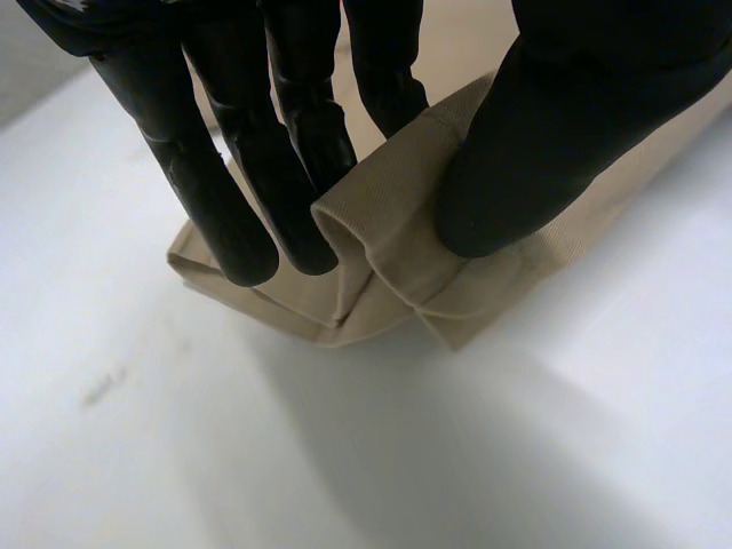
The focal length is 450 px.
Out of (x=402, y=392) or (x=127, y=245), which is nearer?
(x=402, y=392)

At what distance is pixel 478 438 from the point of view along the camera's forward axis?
0.500 ft

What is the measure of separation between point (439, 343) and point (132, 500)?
0.14 meters

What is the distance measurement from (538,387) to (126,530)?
17.1 centimetres

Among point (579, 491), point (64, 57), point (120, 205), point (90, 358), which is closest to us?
point (579, 491)

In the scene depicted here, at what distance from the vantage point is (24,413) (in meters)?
0.24

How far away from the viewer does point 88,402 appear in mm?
228

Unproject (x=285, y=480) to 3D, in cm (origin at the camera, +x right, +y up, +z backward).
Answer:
(-3.1, -7.6, -16.8)

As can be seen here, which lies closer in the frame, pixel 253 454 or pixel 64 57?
pixel 253 454

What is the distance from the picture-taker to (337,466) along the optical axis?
0.16 meters

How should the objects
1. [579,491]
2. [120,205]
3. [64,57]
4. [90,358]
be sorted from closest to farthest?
[579,491] < [90,358] < [120,205] < [64,57]

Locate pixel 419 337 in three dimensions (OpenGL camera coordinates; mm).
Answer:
(21, -24, -181)

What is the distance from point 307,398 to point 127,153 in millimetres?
329

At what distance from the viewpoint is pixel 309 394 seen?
185 millimetres

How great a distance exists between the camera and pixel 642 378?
0.480ft

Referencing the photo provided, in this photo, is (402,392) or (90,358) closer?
(402,392)

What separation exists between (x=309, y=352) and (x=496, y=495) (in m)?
0.09

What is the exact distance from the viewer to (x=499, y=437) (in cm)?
15.0

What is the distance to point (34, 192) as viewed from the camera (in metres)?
0.42

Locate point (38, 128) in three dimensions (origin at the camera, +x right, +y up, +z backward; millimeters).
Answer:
(-407, 185, -550)

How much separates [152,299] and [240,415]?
10.8 centimetres

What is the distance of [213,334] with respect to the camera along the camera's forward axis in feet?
0.74
